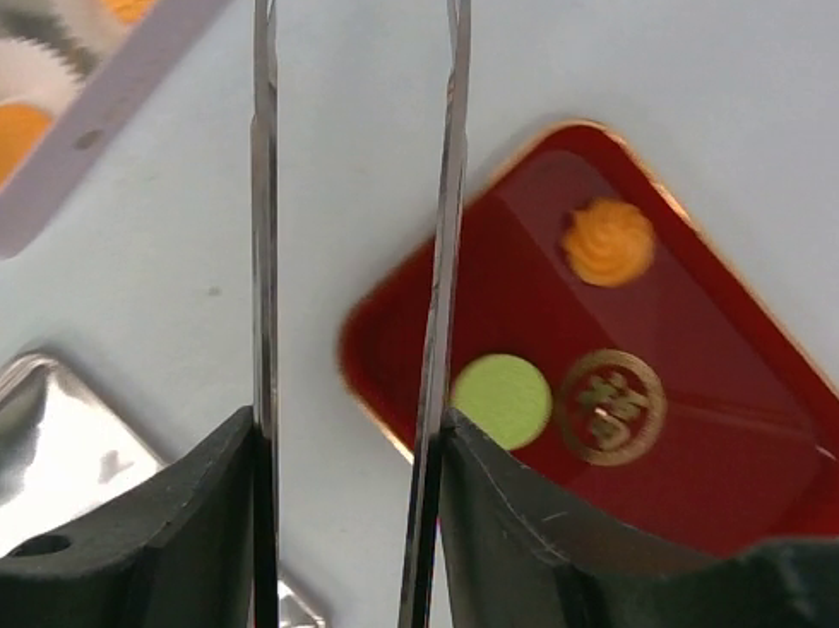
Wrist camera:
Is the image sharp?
No, the image is rather soft and blurry.

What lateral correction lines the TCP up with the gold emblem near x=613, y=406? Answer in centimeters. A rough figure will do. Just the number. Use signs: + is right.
13

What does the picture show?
A gripper's two fingers reach over a pale surface with a red, gold-rimmed tray holding an orange swirl, a green disc and a gold emblem.

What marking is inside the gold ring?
A leaf- or flower-like design

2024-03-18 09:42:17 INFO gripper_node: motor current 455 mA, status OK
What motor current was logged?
The logged motor current was 455 mA.

